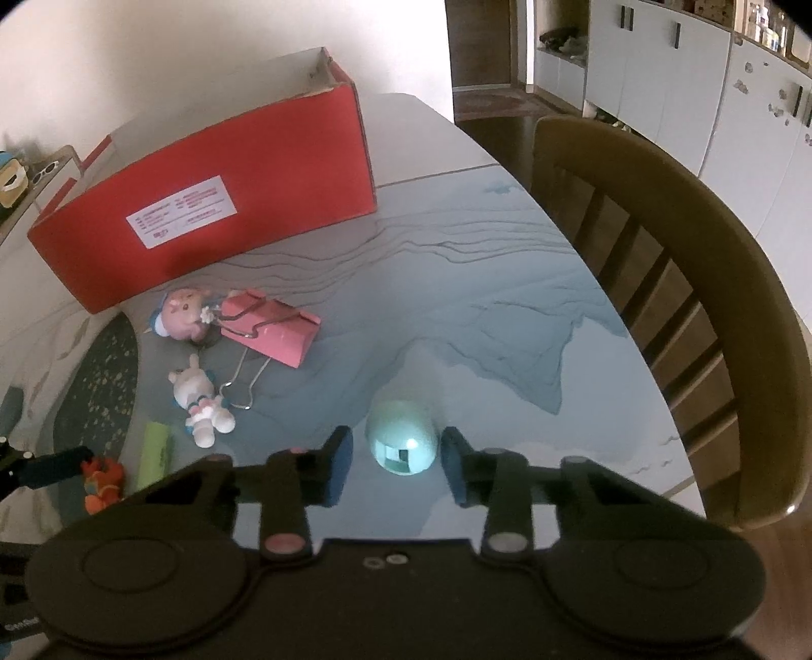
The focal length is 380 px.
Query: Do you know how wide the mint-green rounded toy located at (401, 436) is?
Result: Approximately 2.4 centimetres.
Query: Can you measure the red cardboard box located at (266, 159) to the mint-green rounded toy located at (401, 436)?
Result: Approximately 19.8 centimetres.
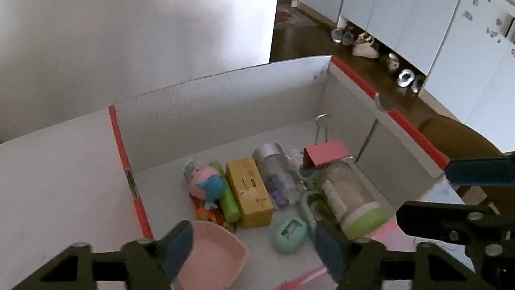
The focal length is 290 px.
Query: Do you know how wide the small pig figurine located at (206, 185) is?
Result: Approximately 3.8 centimetres.
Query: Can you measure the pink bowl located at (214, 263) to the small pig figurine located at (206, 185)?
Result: Approximately 7.7 centimetres.
